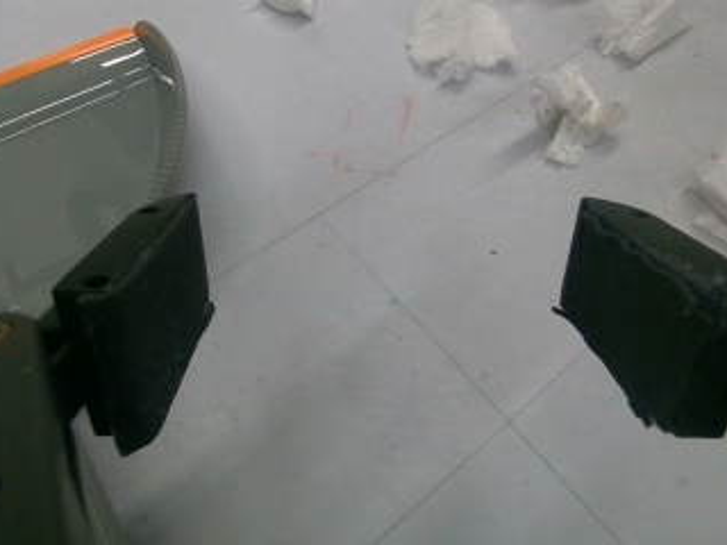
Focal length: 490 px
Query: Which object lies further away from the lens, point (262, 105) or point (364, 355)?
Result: point (262, 105)
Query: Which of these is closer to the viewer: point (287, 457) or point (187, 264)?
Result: point (187, 264)
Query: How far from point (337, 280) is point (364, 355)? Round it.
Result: 3 cm
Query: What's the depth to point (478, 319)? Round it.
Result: 16 cm
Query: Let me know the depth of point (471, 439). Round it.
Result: 14 cm
